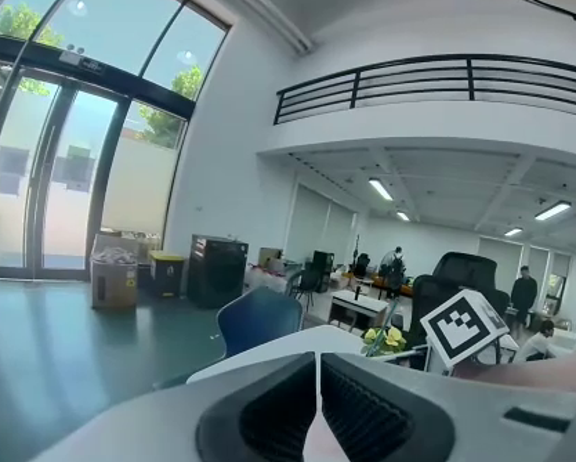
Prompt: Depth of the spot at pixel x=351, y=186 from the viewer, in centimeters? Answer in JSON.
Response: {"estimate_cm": 500.7}

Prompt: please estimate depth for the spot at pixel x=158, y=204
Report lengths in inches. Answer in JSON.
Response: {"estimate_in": 110.6}

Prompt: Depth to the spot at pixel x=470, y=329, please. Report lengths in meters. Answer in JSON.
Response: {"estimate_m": 0.171}

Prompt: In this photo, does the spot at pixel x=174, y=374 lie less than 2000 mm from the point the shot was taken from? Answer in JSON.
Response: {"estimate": true}

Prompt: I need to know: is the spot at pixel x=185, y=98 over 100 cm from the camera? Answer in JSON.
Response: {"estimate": true}

